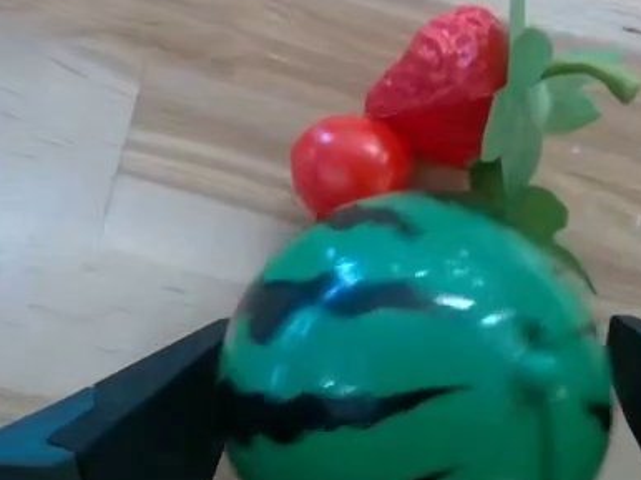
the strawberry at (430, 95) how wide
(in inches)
1.1 in wide.
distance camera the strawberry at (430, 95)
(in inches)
Estimated at 4.1 in.
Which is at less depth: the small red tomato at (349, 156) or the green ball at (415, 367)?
The green ball, it seems.
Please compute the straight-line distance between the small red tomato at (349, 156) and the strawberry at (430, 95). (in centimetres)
It's about 2.0 cm.
